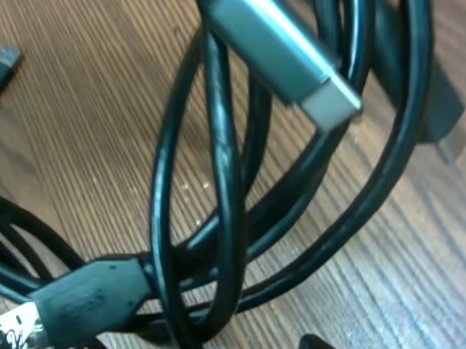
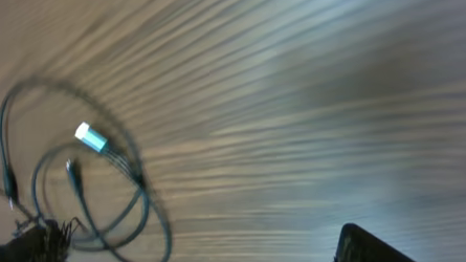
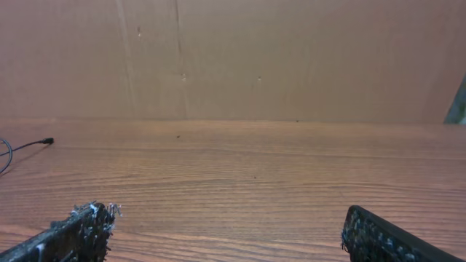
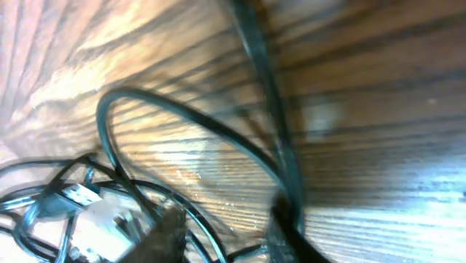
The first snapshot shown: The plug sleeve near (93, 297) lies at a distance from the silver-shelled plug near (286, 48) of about 0.064m.
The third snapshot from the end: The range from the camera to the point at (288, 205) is 0.269m.
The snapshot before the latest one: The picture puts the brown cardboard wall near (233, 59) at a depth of 0.574m.
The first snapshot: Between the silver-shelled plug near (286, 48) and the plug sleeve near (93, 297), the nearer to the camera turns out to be the silver-shelled plug.
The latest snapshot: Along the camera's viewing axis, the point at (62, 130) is 0.149m out.
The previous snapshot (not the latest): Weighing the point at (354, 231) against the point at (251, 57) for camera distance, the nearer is the point at (354, 231).
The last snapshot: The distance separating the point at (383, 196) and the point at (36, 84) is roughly 0.161m.
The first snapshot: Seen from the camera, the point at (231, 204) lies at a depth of 0.080m.
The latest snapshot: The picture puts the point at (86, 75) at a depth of 0.095m.
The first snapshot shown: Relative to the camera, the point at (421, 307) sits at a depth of 0.193m.
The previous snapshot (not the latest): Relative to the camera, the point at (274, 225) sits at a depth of 0.314m.
